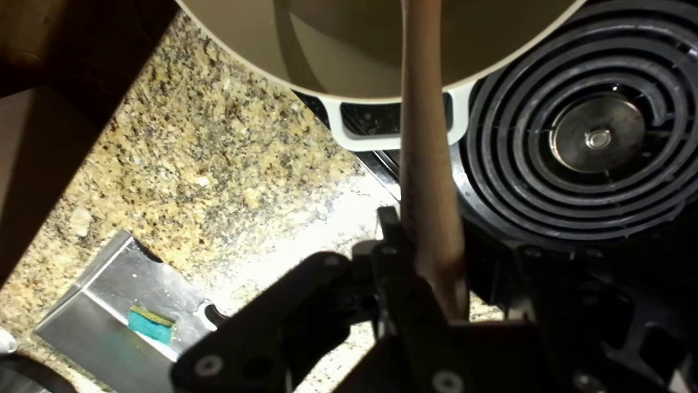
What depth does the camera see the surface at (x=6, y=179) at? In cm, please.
120.1 cm.
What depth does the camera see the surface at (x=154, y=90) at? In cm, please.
45.5 cm.
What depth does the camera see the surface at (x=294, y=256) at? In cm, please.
53.8 cm.
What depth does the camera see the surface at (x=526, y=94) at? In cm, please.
30.1 cm.
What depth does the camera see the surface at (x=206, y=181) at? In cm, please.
50.7 cm.
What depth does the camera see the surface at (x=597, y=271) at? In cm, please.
11.7 cm.
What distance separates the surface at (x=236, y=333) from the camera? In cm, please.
9.1 cm.
